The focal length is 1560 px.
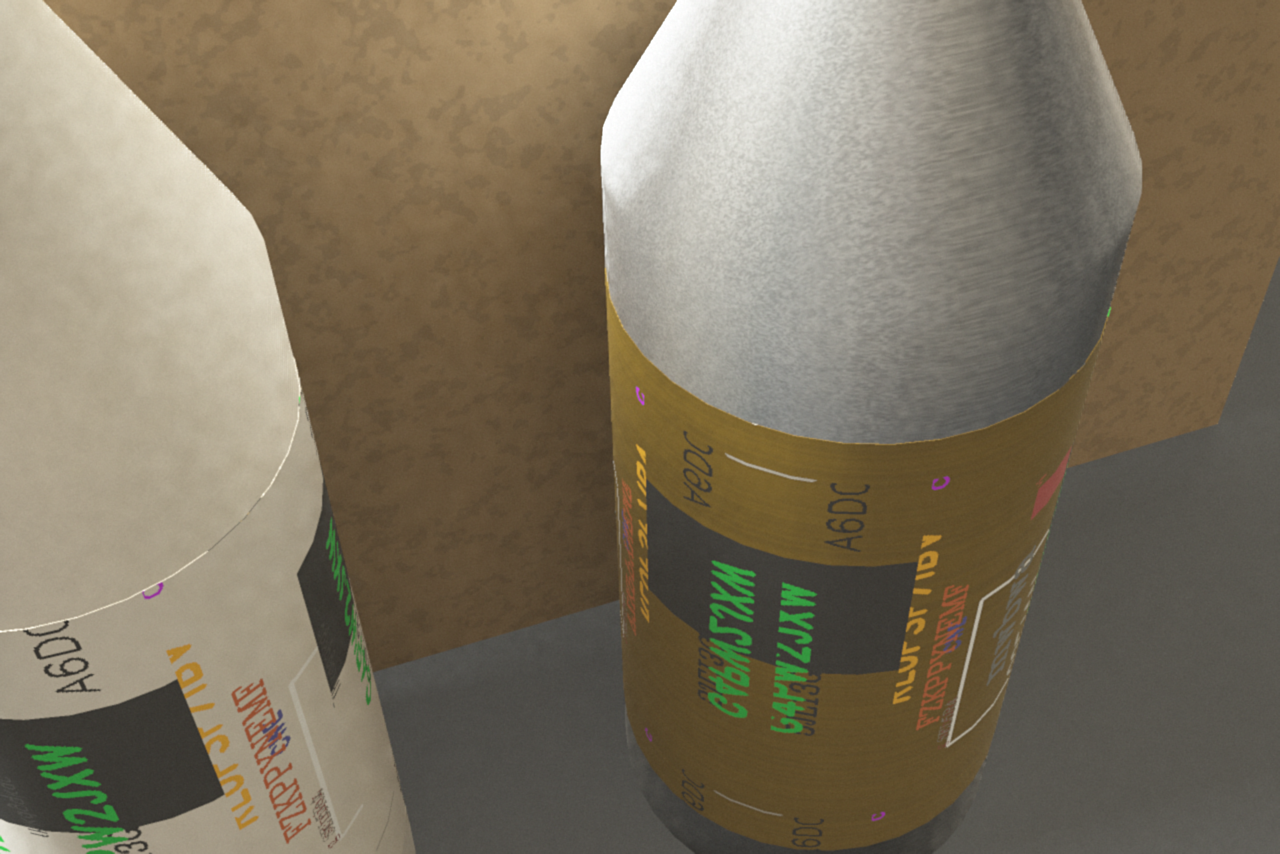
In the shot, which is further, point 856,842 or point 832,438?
point 856,842

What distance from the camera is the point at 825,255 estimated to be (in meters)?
0.170

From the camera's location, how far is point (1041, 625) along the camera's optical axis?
1.002 ft

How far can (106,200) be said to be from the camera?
0.500ft

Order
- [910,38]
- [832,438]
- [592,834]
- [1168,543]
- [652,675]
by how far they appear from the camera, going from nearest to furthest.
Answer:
1. [910,38]
2. [832,438]
3. [652,675]
4. [592,834]
5. [1168,543]

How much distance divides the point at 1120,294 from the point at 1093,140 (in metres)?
0.129

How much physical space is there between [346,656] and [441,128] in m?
0.075

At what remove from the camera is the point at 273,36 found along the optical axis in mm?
200

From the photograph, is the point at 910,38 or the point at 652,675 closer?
the point at 910,38

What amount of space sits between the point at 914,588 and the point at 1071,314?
4.5 centimetres

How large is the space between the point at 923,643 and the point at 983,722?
4.0cm

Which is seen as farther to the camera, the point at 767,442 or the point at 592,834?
the point at 592,834

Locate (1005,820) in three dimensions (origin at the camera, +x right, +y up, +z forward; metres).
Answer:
(0.065, -0.070, 0.277)

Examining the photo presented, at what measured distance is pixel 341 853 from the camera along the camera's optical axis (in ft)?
0.756

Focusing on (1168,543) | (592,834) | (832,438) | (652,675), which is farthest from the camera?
(1168,543)

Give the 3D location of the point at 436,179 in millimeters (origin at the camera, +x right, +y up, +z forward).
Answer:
(-29, 36, 225)

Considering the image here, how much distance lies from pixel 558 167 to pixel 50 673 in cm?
10.3

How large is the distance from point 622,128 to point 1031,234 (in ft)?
0.166

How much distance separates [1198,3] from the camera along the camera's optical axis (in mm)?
252

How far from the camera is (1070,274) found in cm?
17.5

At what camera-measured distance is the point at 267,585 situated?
18.6 centimetres

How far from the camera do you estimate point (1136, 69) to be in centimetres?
25.7

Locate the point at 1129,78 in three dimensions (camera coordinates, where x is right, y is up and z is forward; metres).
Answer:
(0.081, 0.058, 0.258)
